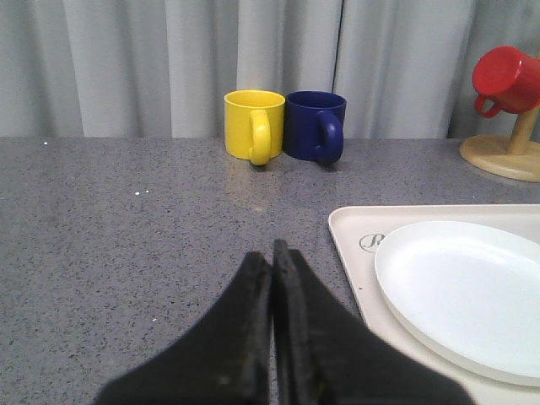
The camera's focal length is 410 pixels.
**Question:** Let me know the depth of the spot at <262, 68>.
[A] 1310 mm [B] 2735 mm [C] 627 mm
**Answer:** C

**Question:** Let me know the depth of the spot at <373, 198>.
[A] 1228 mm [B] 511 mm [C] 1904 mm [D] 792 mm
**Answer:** B

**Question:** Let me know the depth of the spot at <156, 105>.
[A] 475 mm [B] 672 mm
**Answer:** B

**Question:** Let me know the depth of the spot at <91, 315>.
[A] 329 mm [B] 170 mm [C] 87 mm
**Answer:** A

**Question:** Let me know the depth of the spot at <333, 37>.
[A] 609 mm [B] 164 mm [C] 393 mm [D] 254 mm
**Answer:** A

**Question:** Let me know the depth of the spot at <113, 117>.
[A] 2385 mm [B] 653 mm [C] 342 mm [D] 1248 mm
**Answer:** B

